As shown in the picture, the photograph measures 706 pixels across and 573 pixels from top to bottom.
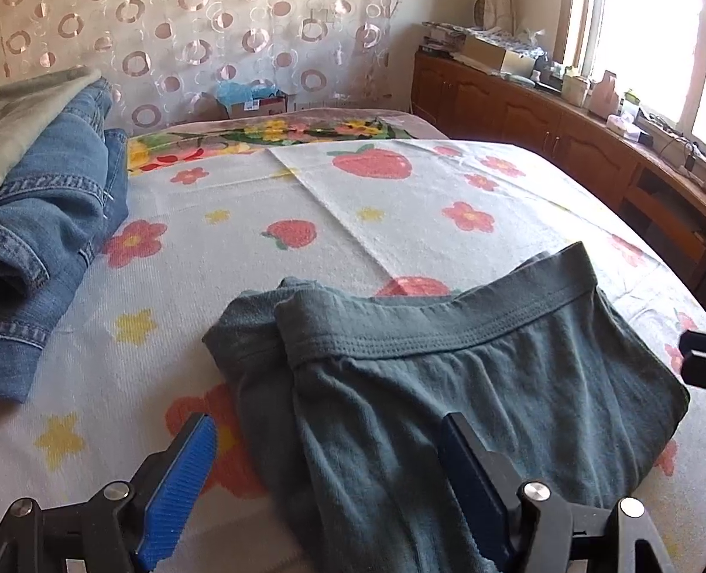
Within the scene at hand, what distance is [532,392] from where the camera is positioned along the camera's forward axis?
0.14m

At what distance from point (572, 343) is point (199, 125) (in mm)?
1377

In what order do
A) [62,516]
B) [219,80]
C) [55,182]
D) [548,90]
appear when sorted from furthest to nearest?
[219,80], [548,90], [55,182], [62,516]

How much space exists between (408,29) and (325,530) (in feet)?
7.76

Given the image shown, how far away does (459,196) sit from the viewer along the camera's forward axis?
11.93 inches

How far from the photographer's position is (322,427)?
11.5 cm

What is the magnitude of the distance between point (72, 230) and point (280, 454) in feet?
0.52

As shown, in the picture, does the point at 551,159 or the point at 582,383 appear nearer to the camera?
the point at 582,383

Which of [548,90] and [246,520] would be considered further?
[548,90]

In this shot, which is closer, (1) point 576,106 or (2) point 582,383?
(2) point 582,383

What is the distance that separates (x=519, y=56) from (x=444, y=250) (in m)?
1.77

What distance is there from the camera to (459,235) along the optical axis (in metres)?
0.26

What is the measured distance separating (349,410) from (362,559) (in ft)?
0.17

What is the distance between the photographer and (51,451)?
0.360 feet

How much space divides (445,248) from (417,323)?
4.20 inches

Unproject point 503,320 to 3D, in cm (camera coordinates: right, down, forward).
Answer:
(7.2, 1.5, 16.3)

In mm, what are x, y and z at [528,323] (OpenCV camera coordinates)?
(87, 16, 164)

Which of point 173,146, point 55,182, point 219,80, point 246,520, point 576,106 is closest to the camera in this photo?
point 246,520

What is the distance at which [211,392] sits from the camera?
14.7 cm

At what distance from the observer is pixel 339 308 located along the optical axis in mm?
138

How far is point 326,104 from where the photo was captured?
1.90m

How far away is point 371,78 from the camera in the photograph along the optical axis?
1874 millimetres

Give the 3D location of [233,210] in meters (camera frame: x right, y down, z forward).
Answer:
(-0.088, -0.058, 0.256)
